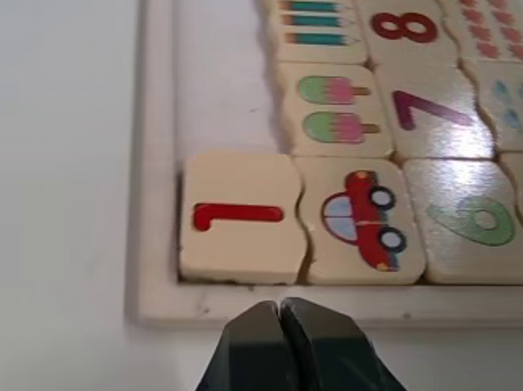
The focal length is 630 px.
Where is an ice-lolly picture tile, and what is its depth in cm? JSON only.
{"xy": [355, 209], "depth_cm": 15.0}
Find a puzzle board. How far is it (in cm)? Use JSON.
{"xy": [228, 89], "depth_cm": 17.4}
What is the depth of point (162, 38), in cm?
18.4
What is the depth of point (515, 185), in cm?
16.0
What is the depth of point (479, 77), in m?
0.182
